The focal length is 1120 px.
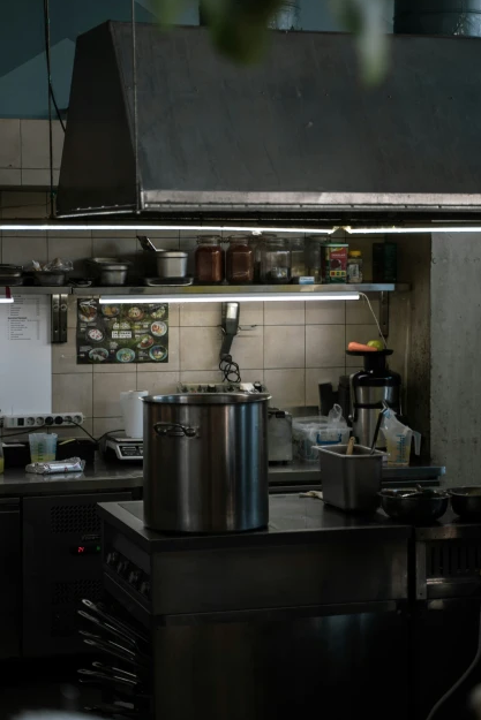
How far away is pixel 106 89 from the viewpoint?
3719mm

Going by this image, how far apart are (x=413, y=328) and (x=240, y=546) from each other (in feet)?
9.30

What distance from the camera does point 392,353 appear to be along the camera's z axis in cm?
629

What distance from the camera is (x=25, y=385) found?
19.7 feet

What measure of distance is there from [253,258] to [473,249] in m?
1.18

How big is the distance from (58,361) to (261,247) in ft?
4.10

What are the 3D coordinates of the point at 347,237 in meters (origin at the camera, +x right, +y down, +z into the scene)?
(0.61, -0.70, 6.39)

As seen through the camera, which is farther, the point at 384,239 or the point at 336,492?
the point at 384,239

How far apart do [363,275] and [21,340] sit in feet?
6.45

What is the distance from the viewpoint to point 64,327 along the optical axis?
5995 mm

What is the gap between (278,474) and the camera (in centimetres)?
553

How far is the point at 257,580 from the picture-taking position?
11.6 ft

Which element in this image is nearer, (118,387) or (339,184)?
(339,184)

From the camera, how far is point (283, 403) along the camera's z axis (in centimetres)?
635

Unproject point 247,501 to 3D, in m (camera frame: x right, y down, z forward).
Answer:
(0.02, 0.45, 3.58)

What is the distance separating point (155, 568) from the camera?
346 cm

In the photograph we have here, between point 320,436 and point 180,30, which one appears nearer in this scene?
point 180,30

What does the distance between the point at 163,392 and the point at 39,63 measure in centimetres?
186

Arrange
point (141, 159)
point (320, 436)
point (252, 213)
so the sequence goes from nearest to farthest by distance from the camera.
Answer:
point (141, 159)
point (252, 213)
point (320, 436)

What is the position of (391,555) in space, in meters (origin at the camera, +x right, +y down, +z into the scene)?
(0.49, 0.63, 3.64)

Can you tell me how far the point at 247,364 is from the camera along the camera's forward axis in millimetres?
6282

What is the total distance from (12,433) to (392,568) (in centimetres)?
288

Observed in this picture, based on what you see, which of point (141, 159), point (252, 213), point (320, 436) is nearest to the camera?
point (141, 159)
